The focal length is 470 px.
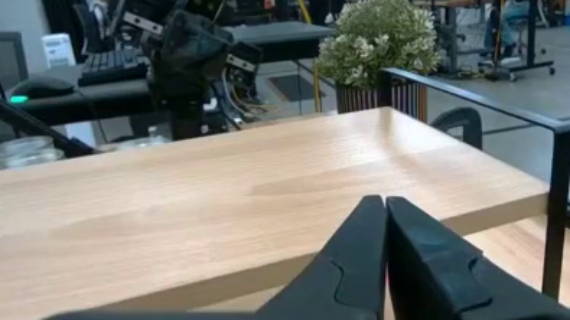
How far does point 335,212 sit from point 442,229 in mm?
143

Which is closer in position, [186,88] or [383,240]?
[383,240]

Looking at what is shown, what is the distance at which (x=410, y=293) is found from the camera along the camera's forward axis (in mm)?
80

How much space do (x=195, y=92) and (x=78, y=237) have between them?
51.2cm

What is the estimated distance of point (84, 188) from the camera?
0.29 metres

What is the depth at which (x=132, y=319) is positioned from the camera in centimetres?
3.7

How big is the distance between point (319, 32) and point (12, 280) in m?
1.01

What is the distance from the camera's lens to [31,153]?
22.27 inches

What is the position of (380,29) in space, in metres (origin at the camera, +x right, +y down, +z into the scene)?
(0.126, -0.171, 0.597)

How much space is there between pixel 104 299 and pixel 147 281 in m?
0.02

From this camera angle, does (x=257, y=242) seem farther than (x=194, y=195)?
No

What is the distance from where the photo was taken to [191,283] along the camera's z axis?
7.36 inches

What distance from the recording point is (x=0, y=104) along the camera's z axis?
68.4cm

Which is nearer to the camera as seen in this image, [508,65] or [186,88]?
[186,88]

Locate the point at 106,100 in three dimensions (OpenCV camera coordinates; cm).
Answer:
(-38.6, -13.3, 107.2)

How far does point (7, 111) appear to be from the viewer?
2.258 feet

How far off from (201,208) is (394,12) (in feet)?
1.52

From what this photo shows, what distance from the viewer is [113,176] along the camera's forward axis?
0.30 m

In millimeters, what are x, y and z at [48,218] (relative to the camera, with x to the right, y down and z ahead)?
(-119, 29, 256)

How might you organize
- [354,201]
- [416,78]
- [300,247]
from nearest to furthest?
1. [300,247]
2. [354,201]
3. [416,78]

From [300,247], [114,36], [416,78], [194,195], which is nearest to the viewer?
[300,247]

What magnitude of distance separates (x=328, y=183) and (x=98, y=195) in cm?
12.8

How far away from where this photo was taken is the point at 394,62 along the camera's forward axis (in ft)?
1.95
